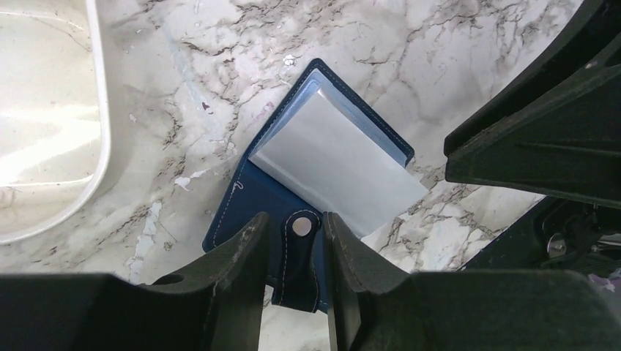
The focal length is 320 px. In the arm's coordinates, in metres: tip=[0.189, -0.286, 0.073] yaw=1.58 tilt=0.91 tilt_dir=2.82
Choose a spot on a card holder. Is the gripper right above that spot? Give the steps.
Card holder: pixel (255, 195)
Going straight down, the gripper lands at: (295, 218)
Gap right in the picture ≈ -0.011 m
Gap up in the picture ≈ 0.008 m
Picture right, in the arm's axes = (cos(yaw), sin(yaw)) = (cos(1.58), sin(1.58)) = (-0.009, 1.000)
Picture up, in the arm's axes = (-sin(yaw), cos(yaw)) = (-1.000, -0.009)
Move = gap right × picture right + gap up × picture up = -0.011 × (-0.009, 1.000) + 0.008 × (-1.000, -0.009) = (-0.008, -0.011) m
Goal = tip + move = (0.189, -0.286) + (-0.008, -0.011) = (0.181, -0.297) m
Distance to move = √((-0.008)² + (-0.011)²) = 0.014 m
Lined up (within 0.02 m)? 0.014 < 0.02, so yes
